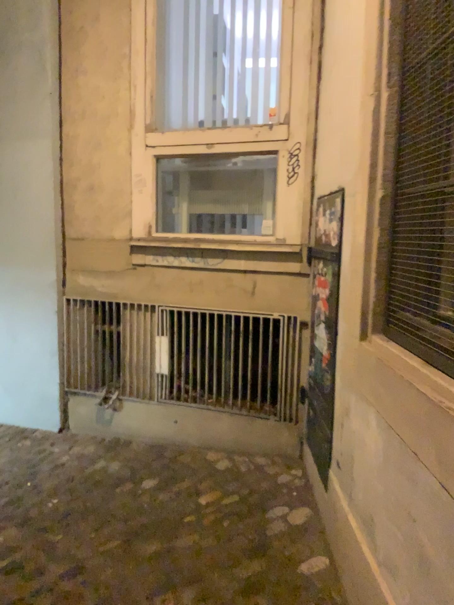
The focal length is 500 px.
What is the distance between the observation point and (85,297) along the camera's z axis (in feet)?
10.3

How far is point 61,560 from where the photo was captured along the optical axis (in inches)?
79.1

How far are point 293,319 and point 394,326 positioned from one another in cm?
119

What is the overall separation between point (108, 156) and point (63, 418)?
67.6 inches

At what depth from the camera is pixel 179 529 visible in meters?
2.18

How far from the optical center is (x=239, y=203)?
288 centimetres

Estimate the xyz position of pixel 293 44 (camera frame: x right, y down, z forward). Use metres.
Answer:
(0.34, -1.26, 2.53)

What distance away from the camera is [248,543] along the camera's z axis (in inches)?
80.9

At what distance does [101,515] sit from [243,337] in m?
1.17

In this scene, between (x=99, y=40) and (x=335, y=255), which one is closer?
(x=335, y=255)

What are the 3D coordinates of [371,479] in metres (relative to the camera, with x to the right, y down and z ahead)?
(0.43, 0.55, 1.51)

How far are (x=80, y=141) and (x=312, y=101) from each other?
4.61 feet

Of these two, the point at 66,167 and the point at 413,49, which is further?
the point at 66,167

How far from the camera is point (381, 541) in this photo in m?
1.40

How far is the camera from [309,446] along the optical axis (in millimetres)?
2582

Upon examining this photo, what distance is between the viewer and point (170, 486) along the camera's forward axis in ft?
8.34

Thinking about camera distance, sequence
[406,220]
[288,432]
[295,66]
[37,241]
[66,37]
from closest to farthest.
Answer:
[406,220] < [295,66] < [288,432] < [66,37] < [37,241]

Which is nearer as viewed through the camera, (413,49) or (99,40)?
(413,49)

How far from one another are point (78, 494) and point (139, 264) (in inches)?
50.7

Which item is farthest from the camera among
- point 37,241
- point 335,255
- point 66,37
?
point 37,241

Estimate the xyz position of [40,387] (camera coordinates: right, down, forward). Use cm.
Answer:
(-126, 62, 341)

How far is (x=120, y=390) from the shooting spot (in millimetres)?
3170

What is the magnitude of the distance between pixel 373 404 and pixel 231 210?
1652mm
